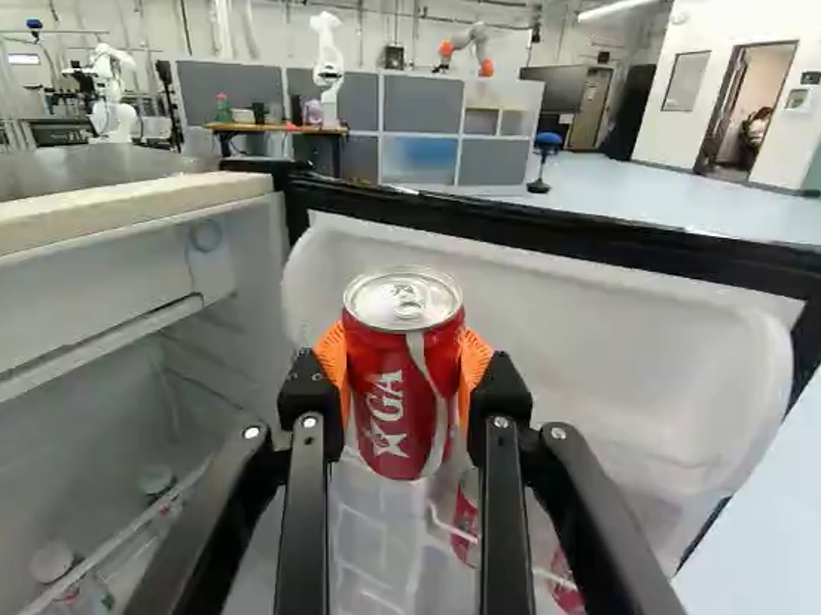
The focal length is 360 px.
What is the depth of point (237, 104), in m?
2.97
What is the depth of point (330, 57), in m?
2.52
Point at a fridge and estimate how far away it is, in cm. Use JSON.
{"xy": [121, 297], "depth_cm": 34.7}
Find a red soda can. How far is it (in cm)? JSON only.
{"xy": [402, 317], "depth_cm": 16.2}
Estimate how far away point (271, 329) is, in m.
0.46
